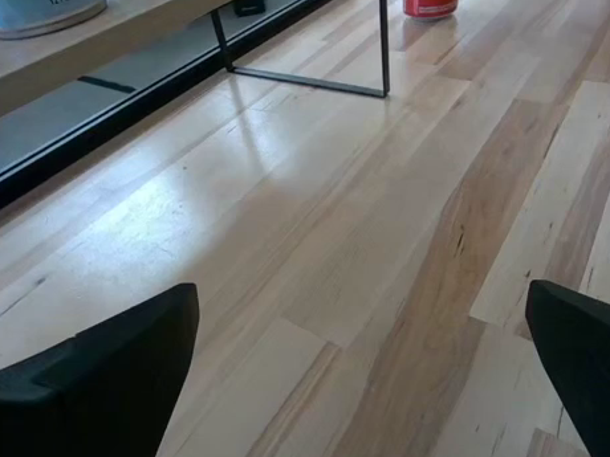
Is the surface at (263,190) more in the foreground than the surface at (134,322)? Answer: No.
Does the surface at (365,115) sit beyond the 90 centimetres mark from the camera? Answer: No.
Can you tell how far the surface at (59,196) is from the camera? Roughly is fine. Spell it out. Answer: Thirty-six centimetres.
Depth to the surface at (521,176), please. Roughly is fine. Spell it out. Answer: Twenty-nine centimetres.
